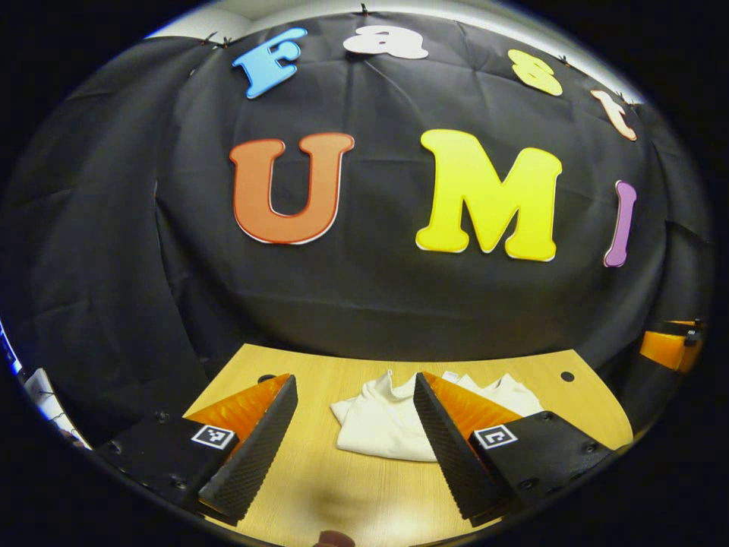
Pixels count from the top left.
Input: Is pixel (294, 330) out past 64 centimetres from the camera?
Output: no
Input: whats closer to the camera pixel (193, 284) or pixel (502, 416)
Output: pixel (502, 416)
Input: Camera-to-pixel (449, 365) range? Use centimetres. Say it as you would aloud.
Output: forty-seven centimetres
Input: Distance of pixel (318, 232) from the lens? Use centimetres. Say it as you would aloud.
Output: forty-one centimetres
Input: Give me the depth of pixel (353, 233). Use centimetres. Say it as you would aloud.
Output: forty centimetres
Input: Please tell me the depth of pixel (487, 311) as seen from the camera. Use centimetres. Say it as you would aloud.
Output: forty-one centimetres
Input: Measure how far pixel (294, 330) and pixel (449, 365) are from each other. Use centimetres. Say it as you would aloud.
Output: thirty-five centimetres
